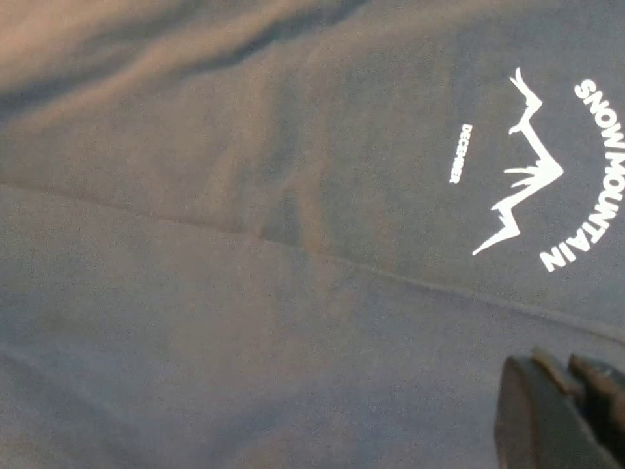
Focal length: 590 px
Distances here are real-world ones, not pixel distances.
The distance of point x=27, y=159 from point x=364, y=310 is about 200 millimeters.
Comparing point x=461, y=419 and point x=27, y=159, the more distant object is point x=27, y=159.
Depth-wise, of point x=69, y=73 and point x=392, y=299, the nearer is point x=392, y=299.
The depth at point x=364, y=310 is 279 millimeters.
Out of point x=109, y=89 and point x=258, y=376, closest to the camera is point x=258, y=376.
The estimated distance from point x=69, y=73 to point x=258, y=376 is 195 millimeters.
